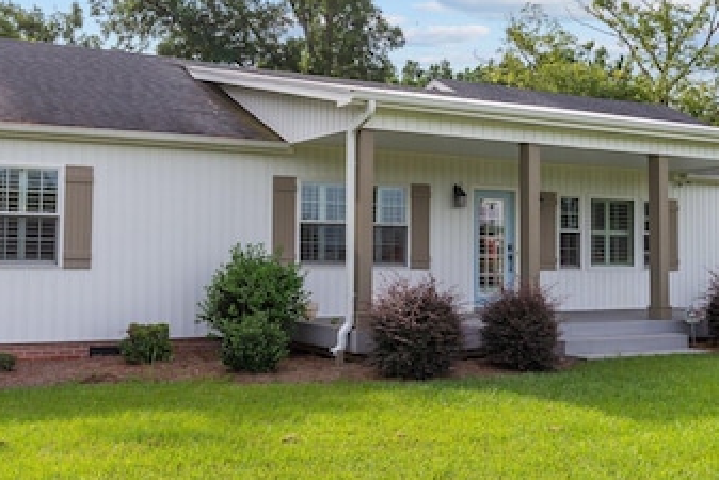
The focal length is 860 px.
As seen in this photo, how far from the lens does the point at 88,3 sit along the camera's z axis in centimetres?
2754

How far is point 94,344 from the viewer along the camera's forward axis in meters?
10.2

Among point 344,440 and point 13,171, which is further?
point 13,171

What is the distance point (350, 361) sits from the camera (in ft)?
32.3

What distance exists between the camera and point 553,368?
985cm

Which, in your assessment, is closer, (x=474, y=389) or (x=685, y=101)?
(x=474, y=389)

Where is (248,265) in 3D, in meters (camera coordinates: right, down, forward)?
(-1.28, 0.29, 9.88)

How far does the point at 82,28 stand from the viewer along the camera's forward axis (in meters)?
27.5

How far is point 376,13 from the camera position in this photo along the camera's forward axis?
28787 millimetres

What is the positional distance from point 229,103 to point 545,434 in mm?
7338

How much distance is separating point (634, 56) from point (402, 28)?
9.14 m

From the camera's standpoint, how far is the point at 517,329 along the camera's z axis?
32.1 ft

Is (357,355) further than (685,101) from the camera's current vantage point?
No

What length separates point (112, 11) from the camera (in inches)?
1088

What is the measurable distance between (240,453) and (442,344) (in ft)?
12.5

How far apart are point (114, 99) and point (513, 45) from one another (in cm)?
2457

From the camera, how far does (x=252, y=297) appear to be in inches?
378

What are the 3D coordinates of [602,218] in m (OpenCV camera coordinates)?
(4.10, -0.37, 14.74)

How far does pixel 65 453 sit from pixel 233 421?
57.4 inches

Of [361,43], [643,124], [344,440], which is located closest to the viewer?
[344,440]

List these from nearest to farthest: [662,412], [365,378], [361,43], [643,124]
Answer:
1. [662,412]
2. [365,378]
3. [643,124]
4. [361,43]

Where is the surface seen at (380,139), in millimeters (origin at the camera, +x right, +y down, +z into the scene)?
(267, -1283, 10993)

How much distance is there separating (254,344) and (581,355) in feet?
13.9
